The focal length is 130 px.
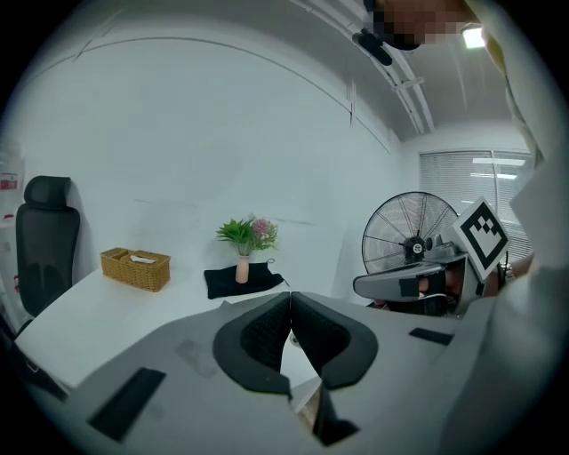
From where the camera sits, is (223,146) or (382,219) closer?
(223,146)

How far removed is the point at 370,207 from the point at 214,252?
1341mm

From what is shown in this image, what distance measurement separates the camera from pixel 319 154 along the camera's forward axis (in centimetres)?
82.4

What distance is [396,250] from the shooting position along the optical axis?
0.798 meters

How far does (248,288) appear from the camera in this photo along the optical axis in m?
0.516

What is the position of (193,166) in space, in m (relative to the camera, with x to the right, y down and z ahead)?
(-0.421, -0.270, 0.504)

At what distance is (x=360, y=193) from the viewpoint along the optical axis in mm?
1082

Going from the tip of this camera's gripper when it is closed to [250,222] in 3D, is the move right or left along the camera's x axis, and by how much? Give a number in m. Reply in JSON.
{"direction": "left", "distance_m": 0.163}

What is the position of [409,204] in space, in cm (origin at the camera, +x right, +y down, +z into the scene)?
(84.9, -15.0, 73.6)

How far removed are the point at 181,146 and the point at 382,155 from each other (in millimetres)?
1810

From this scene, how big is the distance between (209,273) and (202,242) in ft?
0.489

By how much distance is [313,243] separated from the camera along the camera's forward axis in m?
0.889

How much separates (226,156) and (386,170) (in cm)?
165.8

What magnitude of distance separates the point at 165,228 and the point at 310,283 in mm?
934

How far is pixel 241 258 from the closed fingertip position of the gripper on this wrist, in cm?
50.8

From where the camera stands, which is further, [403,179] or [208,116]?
[403,179]

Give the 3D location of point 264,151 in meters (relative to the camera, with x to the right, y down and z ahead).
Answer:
(-0.119, -0.398, 0.654)

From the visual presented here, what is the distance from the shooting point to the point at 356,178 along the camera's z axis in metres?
1.039

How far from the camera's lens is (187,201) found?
1.688 ft

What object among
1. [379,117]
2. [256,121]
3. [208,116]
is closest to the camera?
[208,116]

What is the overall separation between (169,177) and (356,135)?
1.384m

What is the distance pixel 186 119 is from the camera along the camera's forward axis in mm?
438

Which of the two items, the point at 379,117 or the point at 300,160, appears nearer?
the point at 300,160

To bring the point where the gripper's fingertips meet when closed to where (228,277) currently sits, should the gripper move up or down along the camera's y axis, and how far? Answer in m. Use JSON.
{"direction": "down", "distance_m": 0.180}

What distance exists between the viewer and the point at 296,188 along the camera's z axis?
77.7 centimetres

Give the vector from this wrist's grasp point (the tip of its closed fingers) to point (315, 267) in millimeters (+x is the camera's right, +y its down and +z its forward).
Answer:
(194, 239, 819)

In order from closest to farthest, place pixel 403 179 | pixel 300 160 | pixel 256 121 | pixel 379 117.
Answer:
pixel 256 121 → pixel 300 160 → pixel 379 117 → pixel 403 179
